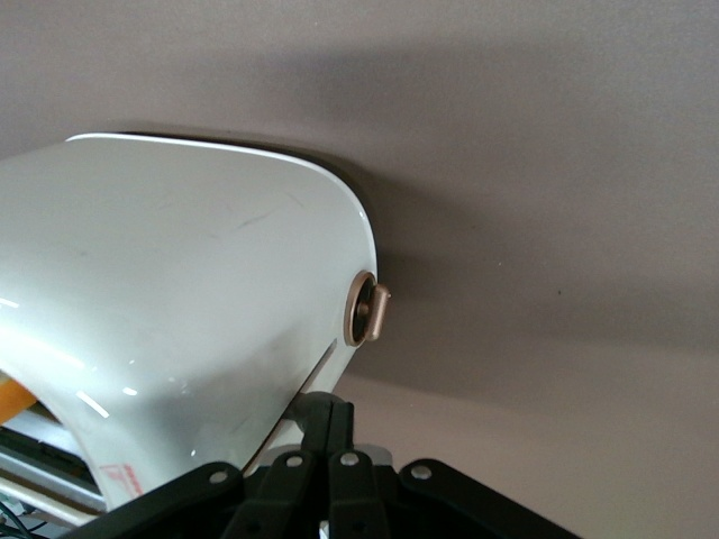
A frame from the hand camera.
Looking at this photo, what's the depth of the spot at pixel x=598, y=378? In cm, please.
Around 24.3 cm.

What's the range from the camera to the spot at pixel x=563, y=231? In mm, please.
Around 211 mm.

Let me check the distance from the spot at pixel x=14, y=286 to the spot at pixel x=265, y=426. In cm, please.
Around 8.8 cm.

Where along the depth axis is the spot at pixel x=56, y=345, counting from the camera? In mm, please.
Around 118 mm.

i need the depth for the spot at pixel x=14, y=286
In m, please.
Around 0.126 m.

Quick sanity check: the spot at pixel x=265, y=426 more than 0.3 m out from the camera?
No.

